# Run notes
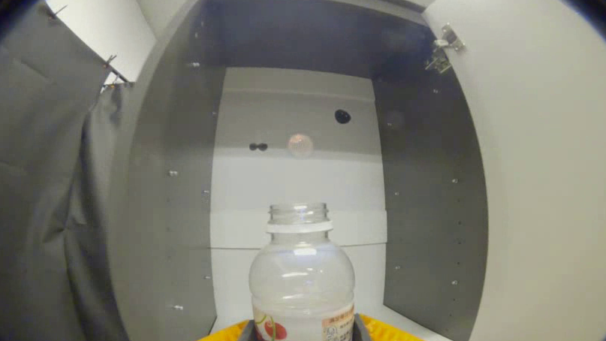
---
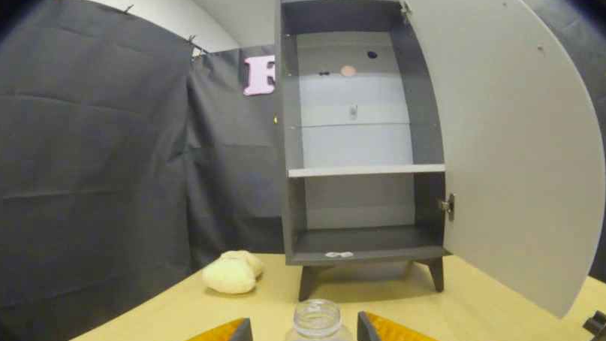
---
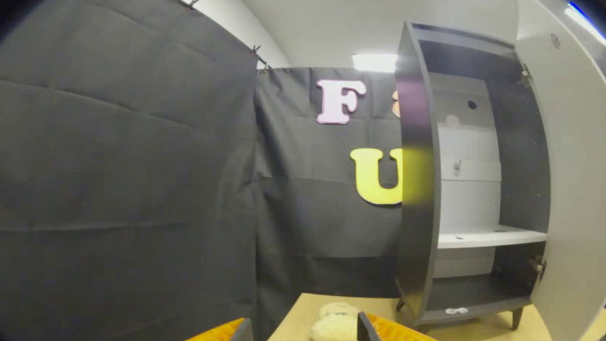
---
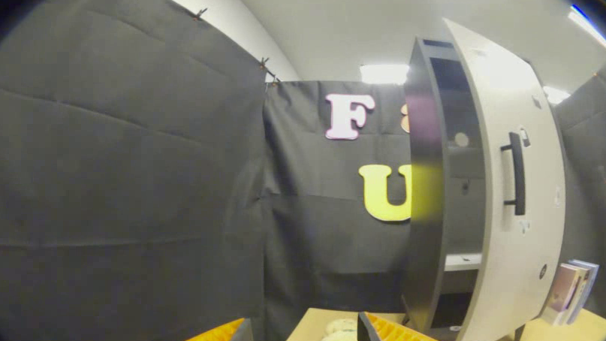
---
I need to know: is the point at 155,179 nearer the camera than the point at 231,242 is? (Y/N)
Y
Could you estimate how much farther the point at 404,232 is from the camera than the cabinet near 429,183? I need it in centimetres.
approximately 48.5 cm
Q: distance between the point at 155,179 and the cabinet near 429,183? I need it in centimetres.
approximately 83.4 cm
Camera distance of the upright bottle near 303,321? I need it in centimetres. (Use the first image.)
approximately 9.1 cm
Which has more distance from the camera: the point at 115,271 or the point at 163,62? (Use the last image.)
the point at 163,62
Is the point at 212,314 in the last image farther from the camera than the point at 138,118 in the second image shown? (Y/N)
N
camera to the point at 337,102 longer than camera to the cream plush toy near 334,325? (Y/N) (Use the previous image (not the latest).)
Y
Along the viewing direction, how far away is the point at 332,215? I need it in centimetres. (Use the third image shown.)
approximately 118.1 cm
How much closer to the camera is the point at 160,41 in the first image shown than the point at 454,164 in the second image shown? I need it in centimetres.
24.2 cm
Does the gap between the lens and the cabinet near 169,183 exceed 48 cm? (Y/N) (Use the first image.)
N
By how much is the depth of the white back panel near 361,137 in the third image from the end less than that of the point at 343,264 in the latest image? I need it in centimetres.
33.0 cm
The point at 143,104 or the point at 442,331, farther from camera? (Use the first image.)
the point at 442,331
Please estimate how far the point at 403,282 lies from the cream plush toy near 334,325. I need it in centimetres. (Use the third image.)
approximately 25.7 cm
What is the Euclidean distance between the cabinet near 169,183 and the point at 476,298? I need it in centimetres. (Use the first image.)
approximately 40.8 cm
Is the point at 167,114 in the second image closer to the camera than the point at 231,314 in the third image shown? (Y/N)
N
